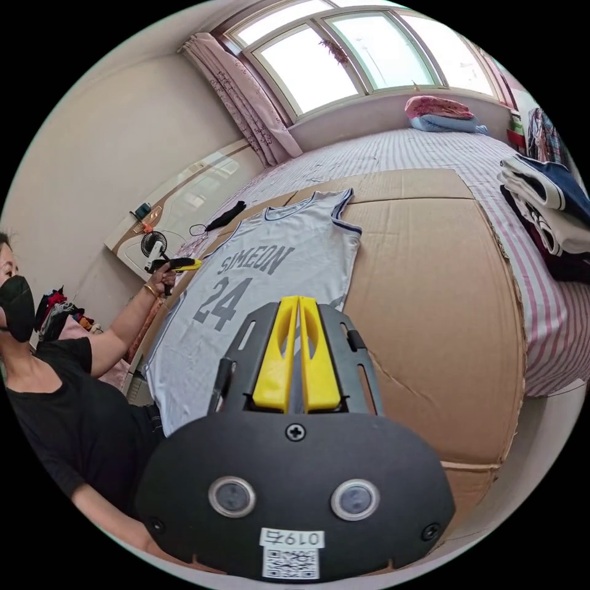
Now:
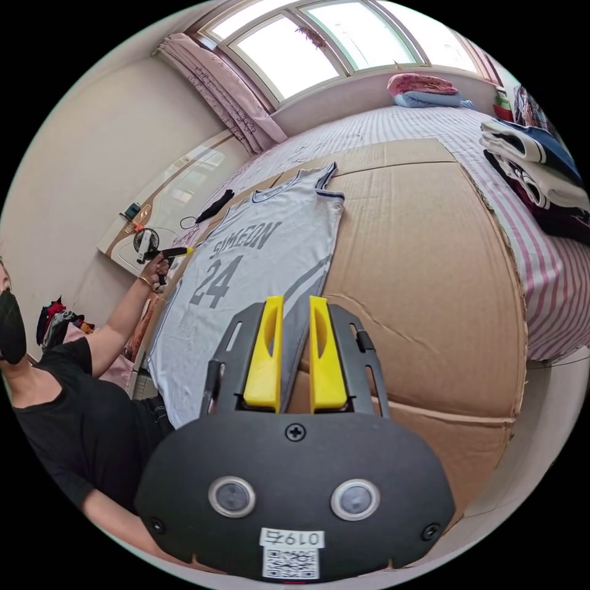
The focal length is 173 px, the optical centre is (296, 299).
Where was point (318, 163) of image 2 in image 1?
[333, 186]
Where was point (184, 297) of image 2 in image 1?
[188, 311]
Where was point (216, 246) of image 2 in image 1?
[225, 262]
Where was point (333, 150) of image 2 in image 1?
[349, 172]
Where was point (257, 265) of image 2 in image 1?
[267, 292]
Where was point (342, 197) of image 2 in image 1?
[359, 231]
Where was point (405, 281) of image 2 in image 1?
[417, 333]
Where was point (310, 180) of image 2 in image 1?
[325, 205]
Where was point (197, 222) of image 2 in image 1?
[206, 230]
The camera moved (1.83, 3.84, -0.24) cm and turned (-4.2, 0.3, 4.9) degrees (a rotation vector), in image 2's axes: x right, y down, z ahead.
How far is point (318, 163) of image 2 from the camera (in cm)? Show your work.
Same point in image 1: (333, 186)
Lens distortion: too large to triangulate
Depth ≈ 56.6 cm
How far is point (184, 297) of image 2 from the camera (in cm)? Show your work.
Same point in image 1: (188, 311)
Lens distortion: too large to triangulate
Depth ≈ 52.5 cm
